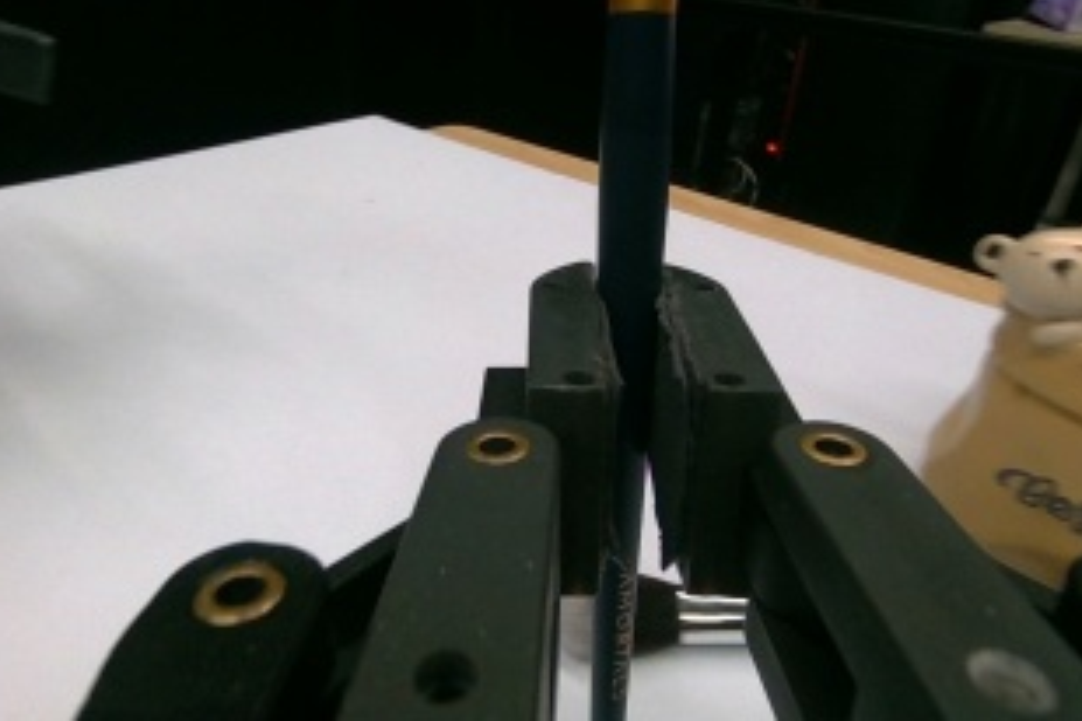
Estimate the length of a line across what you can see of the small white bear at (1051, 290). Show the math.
Actual size: about 3.0 cm
Opposite edges: (1046, 345), (1057, 230)
Apparent size = sqrt((1057 - 1046)^2 + (345 - 230)^2) = 116 px
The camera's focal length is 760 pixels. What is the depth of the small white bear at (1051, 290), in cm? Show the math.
Depth = focal length * actual size / apparent size = 760 * 3.0 / 116 = 19.7 cm
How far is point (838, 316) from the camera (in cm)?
37.5
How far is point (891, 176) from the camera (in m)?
1.67
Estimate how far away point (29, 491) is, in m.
0.24
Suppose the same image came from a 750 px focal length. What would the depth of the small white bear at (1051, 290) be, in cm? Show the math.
Depth = focal length * actual size / apparent size = 750 * 3.0 / 116 = 19.4 cm
